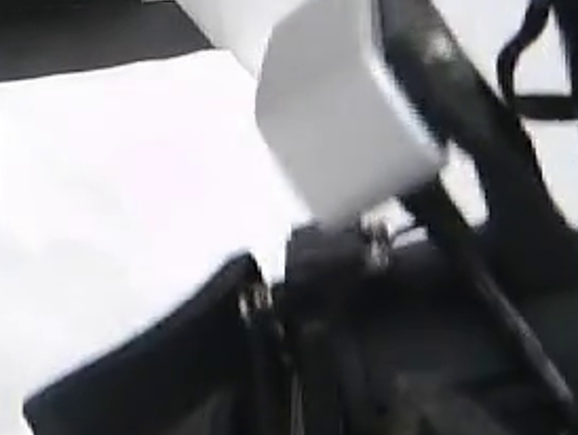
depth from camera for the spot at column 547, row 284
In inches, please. 8.5 inches
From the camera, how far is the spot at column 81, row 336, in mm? 509 millimeters
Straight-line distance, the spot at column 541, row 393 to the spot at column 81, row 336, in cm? 33.7 centimeters
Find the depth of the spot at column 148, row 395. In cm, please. 23.1 centimeters
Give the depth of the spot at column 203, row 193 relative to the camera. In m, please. 0.659 meters
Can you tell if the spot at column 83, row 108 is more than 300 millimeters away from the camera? yes
